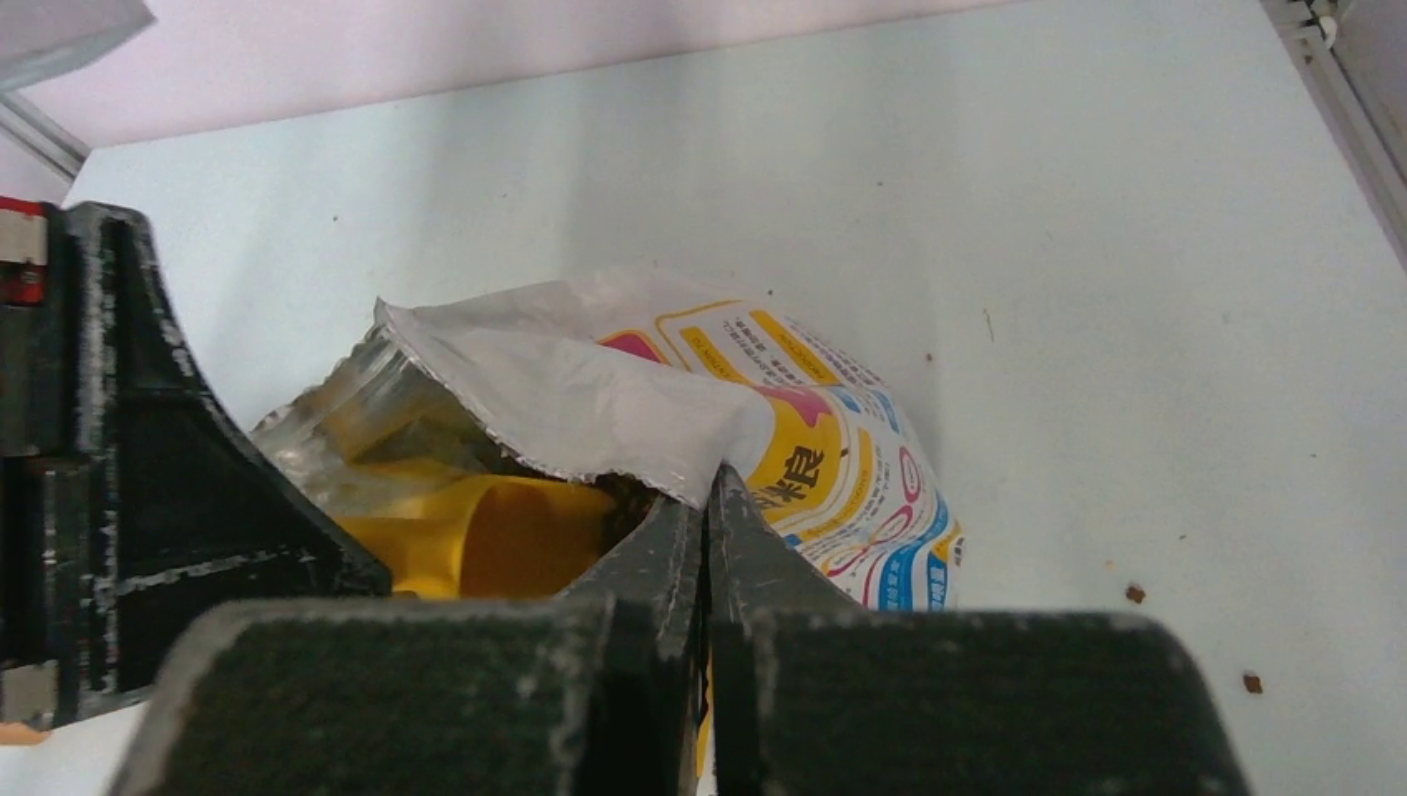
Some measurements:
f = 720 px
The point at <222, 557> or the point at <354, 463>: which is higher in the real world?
point at <222, 557>
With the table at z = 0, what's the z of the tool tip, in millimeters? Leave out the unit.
282
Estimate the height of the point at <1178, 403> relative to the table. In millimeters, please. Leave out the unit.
0
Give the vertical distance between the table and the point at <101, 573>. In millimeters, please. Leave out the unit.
309
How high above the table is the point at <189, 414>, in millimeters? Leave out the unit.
303
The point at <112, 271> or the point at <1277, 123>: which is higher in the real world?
point at <112, 271>
